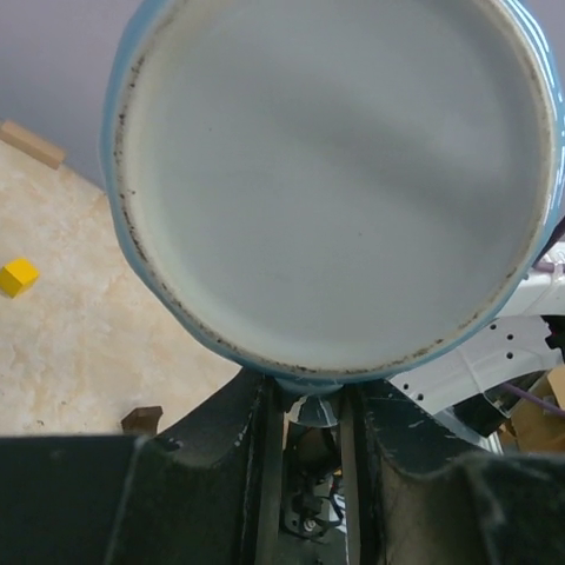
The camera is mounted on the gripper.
(1) Can you see if the yellow cube is left of the fingertips? True or false?
Solution: true
(2) Find the distance between the yellow cube and the camera.
Solution: About 493 millimeters.
